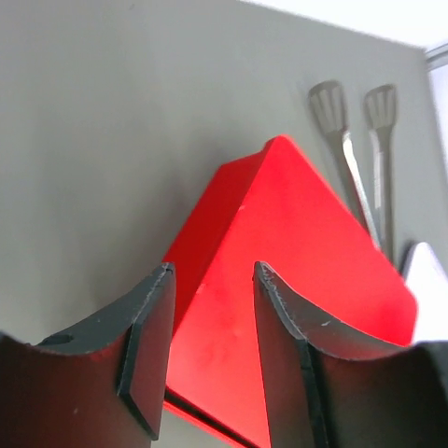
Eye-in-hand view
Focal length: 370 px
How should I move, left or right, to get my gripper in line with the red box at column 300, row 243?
Right, judging by the image.

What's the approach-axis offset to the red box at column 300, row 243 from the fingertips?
Estimated 7.9 cm.

